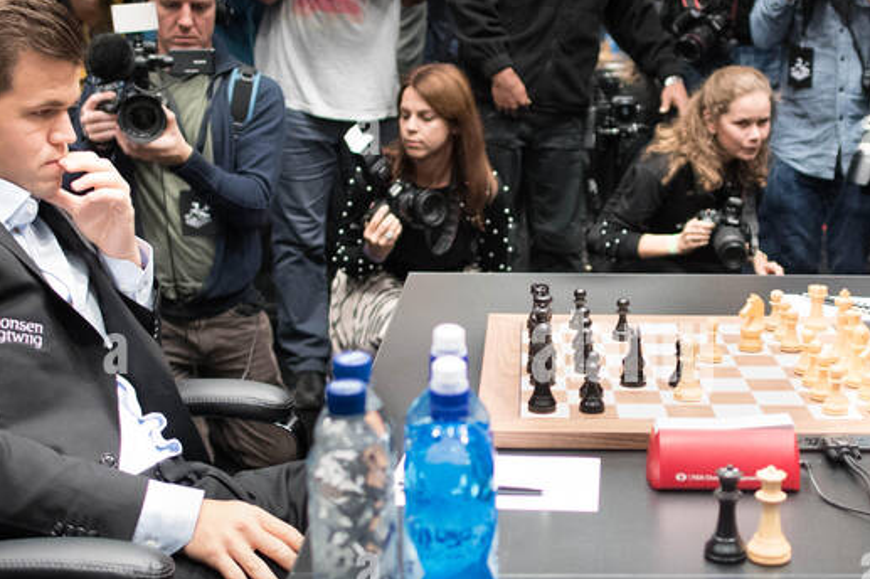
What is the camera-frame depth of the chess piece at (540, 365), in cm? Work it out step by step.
Opposite edges: (541, 316), (542, 414)
Actual size parallel to the image plane: about 13.9 cm
Size in pixels = sqrt((542 - 541)^2 + (414 - 316)^2) = 98 px
Focal length: about 1380 px
Distance from the camera = focal length * actual size / size in pixels = 1380 * 13.9 / 98 = 195.7 cm
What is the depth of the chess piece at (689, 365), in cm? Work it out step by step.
Opposite edges: (688, 336), (688, 404)
Actual size parallel to the image plane: about 10.6 cm
Size in pixels = 404 - 336 = 68 px
Distance from the camera = focal length * actual size / size in pixels = 1380 * 10.6 / 68 = 215.1 cm
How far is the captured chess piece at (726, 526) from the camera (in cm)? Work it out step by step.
Opposite edges: (725, 466), (724, 566)
Actual size parallel to the image plane: about 11.1 cm
Size in pixels = sqrt((725 - 724)^2 + (566 - 466)^2) = 100 px
Distance from the camera = focal length * actual size / size in pixels = 1380 * 11.1 / 100 = 153.2 cm
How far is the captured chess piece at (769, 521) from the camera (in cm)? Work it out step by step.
Opposite edges: (769, 466), (768, 567)
Actual size parallel to the image plane: about 11.2 cm
Size in pixels = sqrt((769 - 768)^2 + (567 - 466)^2) = 101 px
Distance from the camera = focal length * actual size / size in pixels = 1380 * 11.2 / 101 = 153.0 cm
